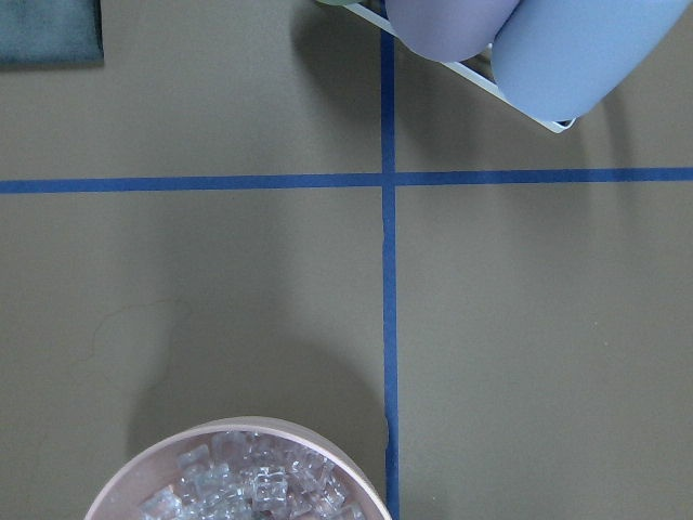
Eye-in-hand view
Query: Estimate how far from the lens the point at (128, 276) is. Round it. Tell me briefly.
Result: 39 cm or so.
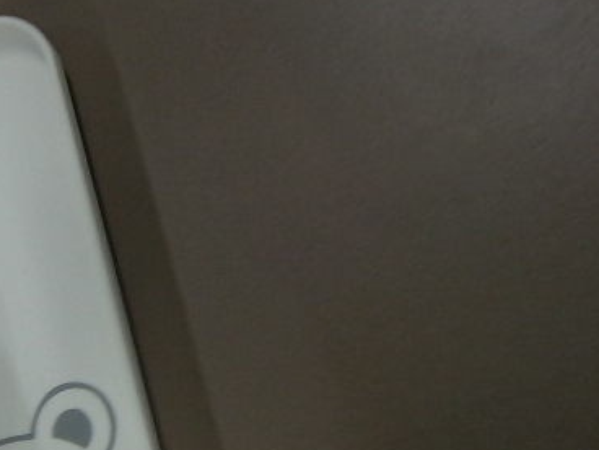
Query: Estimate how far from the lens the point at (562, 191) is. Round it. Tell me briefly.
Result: 25 cm or so.
